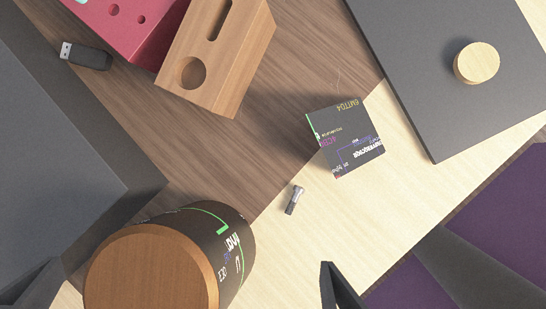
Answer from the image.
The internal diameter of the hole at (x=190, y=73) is 2 centimeters.
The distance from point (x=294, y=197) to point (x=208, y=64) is 11 centimeters.
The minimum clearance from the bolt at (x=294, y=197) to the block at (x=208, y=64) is 7 centimeters.
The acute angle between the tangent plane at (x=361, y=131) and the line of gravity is 41°.
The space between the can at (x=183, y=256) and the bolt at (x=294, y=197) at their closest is 3 centimeters.
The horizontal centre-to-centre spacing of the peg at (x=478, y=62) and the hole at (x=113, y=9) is 25 centimeters.
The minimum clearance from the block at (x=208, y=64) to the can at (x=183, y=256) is 6 centimeters.
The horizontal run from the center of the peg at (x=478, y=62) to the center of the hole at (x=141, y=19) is 23 centimeters.
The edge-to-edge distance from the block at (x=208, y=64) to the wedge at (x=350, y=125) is 5 centimeters.
